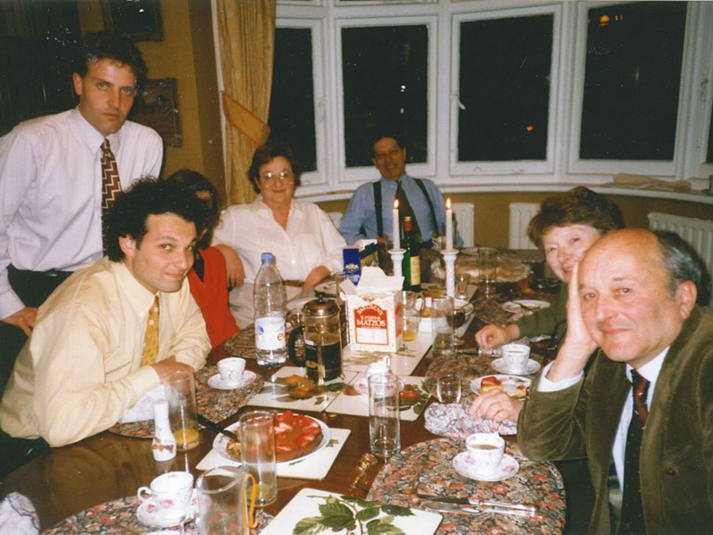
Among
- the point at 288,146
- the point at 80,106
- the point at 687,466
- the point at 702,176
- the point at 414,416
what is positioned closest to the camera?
the point at 687,466

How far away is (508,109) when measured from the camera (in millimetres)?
5211

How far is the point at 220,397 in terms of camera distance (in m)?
1.57

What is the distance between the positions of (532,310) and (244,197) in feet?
8.84

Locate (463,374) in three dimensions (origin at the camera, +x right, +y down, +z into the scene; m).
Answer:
(0.33, 0.33, 1.69)

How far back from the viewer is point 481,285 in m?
2.65

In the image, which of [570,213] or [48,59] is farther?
[48,59]

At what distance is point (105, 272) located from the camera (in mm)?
1726

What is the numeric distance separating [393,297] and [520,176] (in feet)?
12.1

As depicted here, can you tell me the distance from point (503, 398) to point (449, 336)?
19.2 inches

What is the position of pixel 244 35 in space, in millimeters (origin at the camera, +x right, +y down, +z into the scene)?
(-846, -1760, 4164)

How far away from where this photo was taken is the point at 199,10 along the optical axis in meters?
3.86

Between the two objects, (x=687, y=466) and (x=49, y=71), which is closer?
(x=687, y=466)

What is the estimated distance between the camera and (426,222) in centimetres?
445

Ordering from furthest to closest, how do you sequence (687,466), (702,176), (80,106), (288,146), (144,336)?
1. (702,176)
2. (288,146)
3. (80,106)
4. (144,336)
5. (687,466)

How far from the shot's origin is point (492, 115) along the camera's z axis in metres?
5.25

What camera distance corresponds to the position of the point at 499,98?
5.20 m

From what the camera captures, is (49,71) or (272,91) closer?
(49,71)

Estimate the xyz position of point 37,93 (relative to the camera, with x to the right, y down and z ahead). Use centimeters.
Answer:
(-188, -102, 323)

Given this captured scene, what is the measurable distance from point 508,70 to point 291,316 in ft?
12.9

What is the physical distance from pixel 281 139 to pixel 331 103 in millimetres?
586

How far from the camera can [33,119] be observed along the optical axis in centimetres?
255

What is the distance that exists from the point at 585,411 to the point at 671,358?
31 cm
